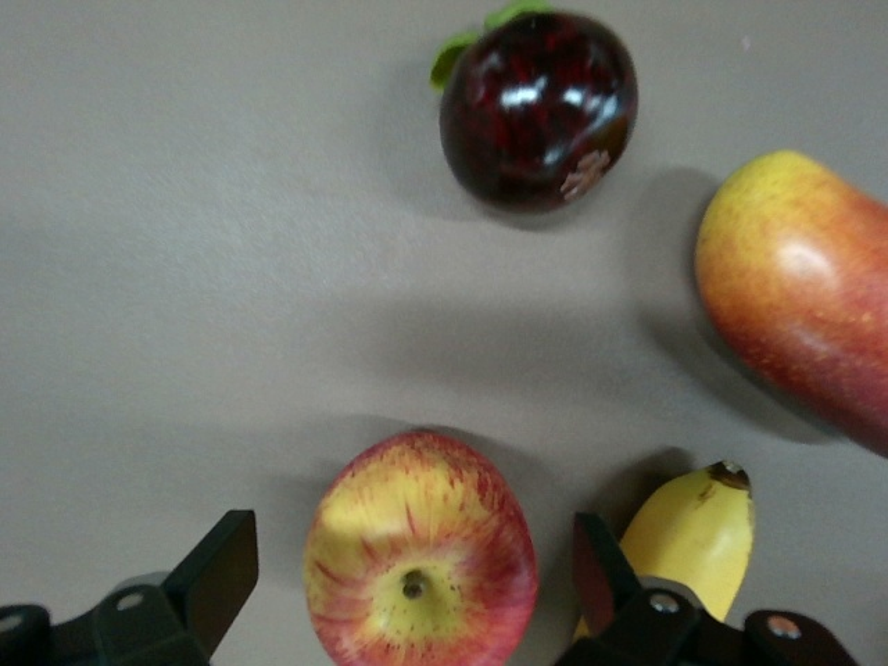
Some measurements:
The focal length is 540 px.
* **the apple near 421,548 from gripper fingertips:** 0.017 meters
